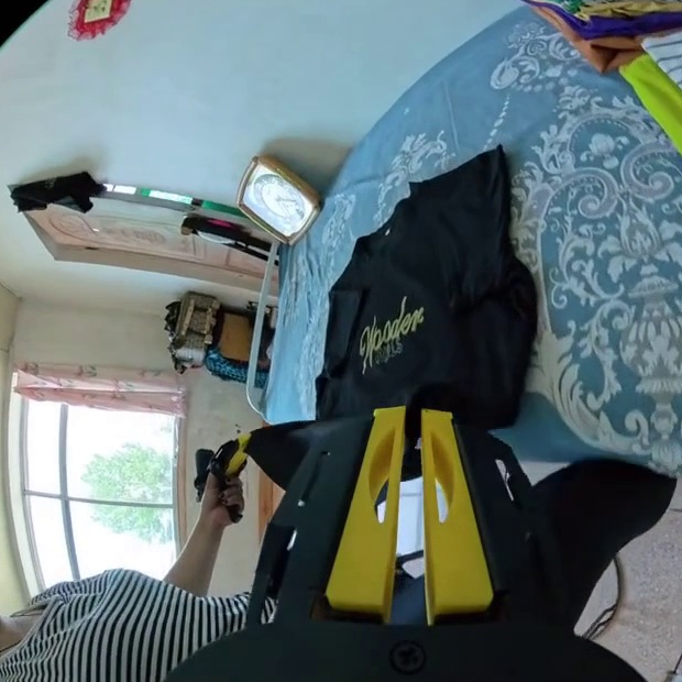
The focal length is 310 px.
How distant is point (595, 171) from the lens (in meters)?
0.286

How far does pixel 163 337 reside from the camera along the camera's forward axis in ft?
11.522

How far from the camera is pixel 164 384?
340.8cm

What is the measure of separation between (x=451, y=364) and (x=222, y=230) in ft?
5.797

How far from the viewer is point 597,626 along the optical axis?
390 mm

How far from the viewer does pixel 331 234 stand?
119.4cm

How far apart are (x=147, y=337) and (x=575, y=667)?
162.72 inches

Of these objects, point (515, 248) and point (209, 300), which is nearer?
point (515, 248)

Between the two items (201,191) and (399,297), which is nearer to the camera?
(399,297)

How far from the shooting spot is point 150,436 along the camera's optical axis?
3.376m

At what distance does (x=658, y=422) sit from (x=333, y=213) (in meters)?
1.252

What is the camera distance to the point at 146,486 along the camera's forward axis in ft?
10.686

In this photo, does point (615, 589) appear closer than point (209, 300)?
Yes

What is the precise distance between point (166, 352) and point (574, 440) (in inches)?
157.39

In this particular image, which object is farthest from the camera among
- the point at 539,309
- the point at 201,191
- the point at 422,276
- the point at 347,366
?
the point at 201,191

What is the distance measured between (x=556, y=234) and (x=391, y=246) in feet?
1.348

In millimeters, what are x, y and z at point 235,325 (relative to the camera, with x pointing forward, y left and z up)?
(3236, 1097, 196)

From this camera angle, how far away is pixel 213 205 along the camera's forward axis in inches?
67.91

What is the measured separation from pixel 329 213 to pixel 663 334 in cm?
127.0

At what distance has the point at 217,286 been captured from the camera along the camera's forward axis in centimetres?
287.5

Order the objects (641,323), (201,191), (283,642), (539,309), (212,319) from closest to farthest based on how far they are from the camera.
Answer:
(283,642)
(641,323)
(539,309)
(201,191)
(212,319)

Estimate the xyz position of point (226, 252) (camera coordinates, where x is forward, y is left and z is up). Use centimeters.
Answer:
(239.5, 90.7, 71.2)

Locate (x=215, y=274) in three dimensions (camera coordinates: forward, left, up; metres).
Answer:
(2.773, 1.146, 0.632)
